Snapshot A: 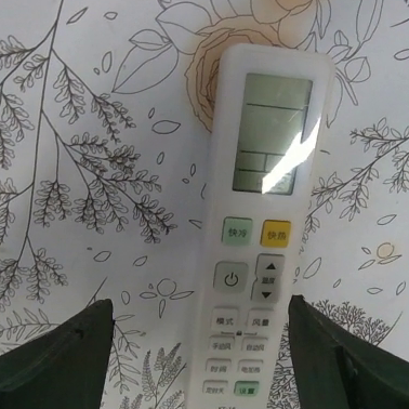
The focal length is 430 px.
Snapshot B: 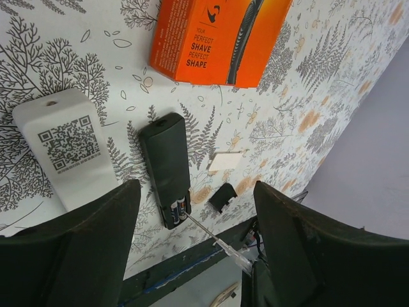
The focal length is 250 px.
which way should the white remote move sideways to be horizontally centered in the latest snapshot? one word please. Right
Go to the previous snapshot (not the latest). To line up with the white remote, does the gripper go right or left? Right
